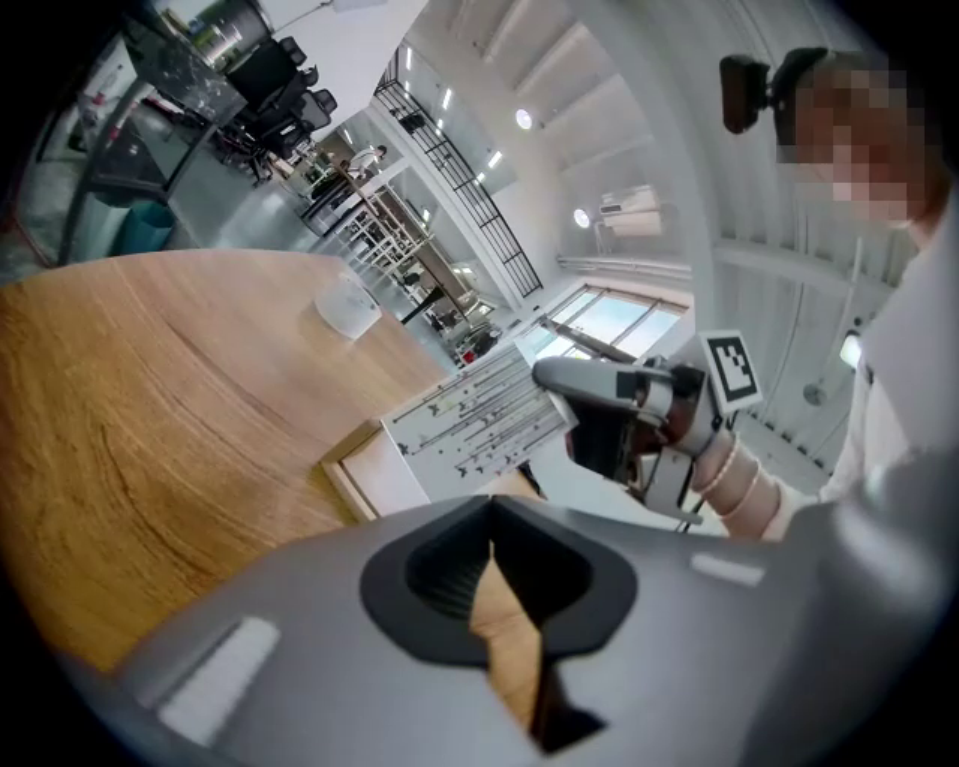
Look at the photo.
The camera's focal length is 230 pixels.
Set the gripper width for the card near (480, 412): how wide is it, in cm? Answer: Close to 12.2cm.
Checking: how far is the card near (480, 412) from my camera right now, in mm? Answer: Roughly 178mm.
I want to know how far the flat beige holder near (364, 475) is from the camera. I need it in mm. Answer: It's about 160mm away.
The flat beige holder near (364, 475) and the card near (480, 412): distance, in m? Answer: Approximately 0.106m.
